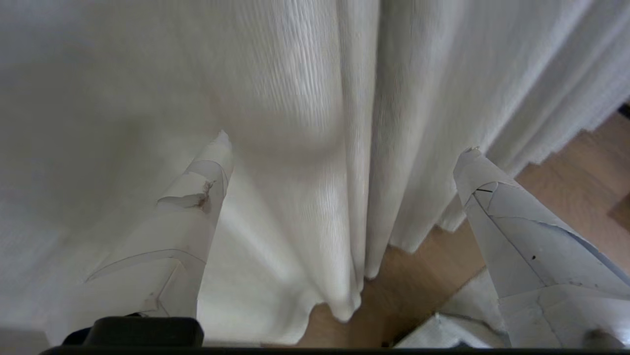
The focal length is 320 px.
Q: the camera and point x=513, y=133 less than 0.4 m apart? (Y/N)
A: N
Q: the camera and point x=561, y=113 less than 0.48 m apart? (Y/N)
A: N
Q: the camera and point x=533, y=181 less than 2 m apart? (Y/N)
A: Y
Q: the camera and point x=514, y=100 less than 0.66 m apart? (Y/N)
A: Y
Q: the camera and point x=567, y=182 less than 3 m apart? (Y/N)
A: Y
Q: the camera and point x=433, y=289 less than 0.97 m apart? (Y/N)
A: N
